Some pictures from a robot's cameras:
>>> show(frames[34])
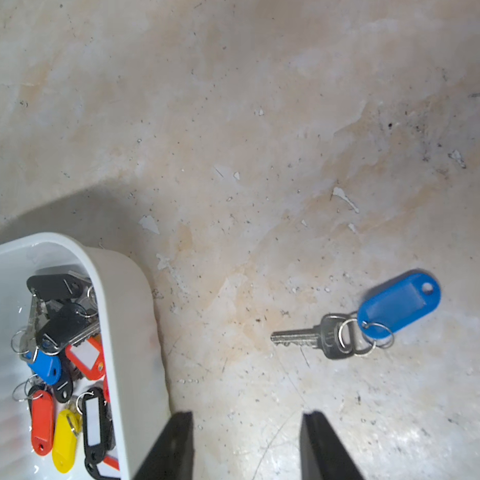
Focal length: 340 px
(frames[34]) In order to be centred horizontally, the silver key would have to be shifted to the left.
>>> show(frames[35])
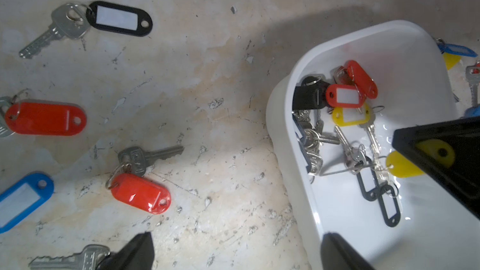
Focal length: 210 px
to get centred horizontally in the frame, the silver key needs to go right.
